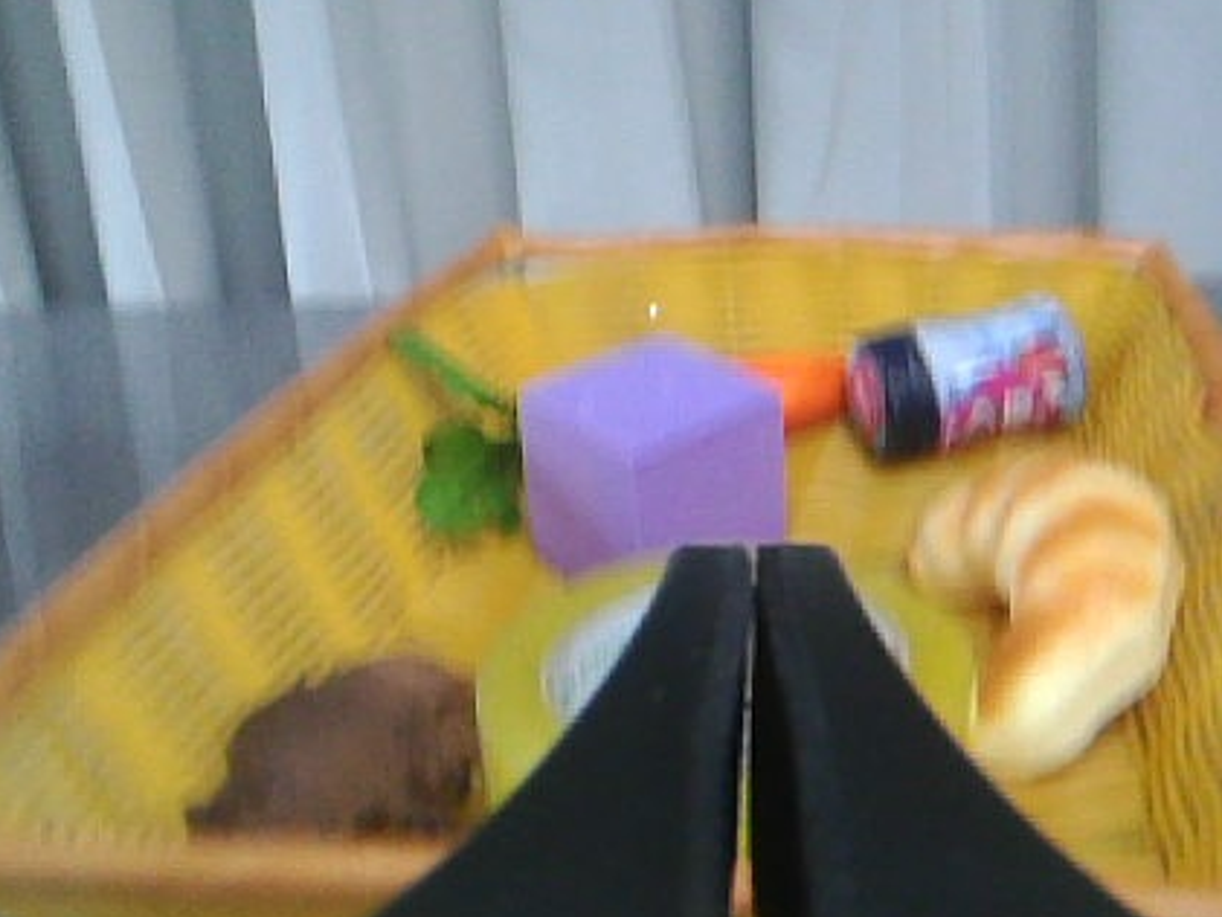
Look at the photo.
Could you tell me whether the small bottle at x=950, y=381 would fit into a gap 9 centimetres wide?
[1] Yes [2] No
1
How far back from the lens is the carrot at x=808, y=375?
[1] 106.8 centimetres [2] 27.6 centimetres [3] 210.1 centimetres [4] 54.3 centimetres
4
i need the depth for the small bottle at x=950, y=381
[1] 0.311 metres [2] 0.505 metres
2
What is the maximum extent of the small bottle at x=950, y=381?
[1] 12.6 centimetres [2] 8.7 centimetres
2
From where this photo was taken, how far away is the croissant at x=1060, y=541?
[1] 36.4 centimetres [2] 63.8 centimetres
1
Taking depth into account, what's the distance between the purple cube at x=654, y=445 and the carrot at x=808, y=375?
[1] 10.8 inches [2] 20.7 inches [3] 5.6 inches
3
